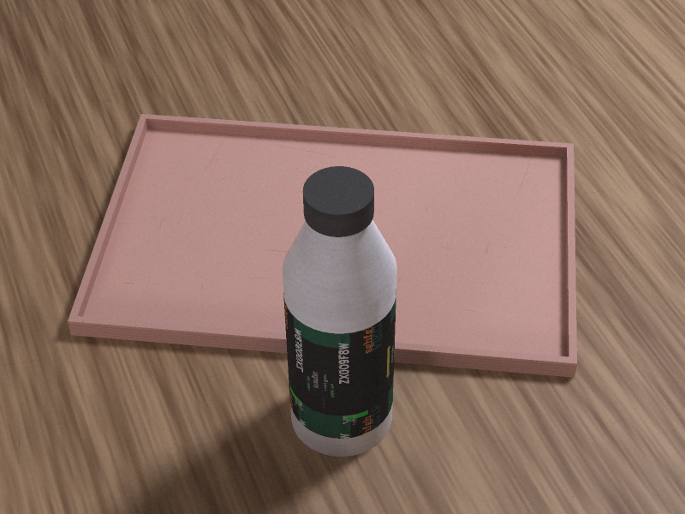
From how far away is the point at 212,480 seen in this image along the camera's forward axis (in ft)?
2.036

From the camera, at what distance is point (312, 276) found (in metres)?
0.550

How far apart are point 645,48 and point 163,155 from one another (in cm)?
33.1

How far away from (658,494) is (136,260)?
308 mm

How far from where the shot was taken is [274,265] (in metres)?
0.717

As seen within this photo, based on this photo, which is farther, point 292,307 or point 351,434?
point 351,434

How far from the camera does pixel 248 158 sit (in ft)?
2.562

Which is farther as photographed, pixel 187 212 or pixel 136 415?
pixel 187 212

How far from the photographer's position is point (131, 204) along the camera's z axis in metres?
0.753

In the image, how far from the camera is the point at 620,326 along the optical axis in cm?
68.7

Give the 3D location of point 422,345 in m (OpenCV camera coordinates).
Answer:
(0.041, 0.046, 0.664)

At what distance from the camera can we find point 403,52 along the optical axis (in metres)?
0.859

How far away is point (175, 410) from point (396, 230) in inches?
6.74

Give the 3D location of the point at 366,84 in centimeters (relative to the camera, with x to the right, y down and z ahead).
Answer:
(1.6, -11.2, 83.5)

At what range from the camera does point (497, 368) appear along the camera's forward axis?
665 millimetres

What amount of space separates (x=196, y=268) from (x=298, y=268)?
0.566ft

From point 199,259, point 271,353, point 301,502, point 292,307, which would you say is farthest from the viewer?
point 199,259

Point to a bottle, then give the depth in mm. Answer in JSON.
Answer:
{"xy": [340, 317], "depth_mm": 556}
